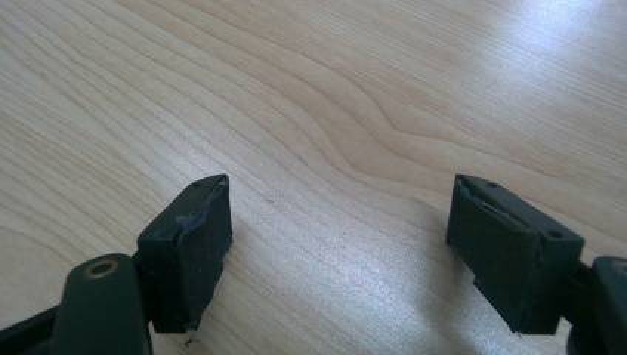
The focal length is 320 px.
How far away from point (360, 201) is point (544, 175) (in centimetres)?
7.3

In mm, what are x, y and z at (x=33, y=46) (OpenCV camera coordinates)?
(-129, -60, 148)

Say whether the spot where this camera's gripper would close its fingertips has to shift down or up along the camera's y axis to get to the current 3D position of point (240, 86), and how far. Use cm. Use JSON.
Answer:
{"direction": "up", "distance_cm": 4.6}

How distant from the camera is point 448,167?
0.12 meters

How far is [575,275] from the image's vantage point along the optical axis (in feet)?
0.20

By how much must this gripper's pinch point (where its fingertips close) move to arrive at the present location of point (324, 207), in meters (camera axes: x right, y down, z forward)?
(-0.005, 0.004, 0.002)

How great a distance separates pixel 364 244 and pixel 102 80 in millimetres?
130

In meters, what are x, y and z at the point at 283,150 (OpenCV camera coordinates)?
(-0.012, -0.010, 0.125)

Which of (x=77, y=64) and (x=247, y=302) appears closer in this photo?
(x=247, y=302)

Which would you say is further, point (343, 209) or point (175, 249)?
point (343, 209)

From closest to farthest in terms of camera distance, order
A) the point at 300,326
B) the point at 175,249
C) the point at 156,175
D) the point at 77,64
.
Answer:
the point at 175,249 → the point at 300,326 → the point at 156,175 → the point at 77,64

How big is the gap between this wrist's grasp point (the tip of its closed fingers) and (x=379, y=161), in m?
0.02

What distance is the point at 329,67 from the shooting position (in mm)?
146

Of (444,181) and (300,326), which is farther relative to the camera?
(444,181)

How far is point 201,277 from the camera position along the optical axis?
2.81 inches

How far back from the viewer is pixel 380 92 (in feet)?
0.46

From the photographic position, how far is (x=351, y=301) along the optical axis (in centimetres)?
10.0

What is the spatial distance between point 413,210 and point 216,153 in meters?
0.08

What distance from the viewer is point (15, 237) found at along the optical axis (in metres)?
0.11

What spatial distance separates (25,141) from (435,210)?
6.20 inches

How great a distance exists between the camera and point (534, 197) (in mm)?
118

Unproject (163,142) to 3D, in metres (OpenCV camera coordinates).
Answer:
(-0.058, -0.013, 0.125)

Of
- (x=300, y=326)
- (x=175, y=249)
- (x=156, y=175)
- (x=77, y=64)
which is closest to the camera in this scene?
(x=175, y=249)

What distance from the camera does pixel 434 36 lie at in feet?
0.52

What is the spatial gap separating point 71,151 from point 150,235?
0.09 metres

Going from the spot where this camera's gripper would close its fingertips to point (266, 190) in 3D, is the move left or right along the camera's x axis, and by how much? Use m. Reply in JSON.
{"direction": "left", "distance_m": 0.026}

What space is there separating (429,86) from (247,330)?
0.396 ft
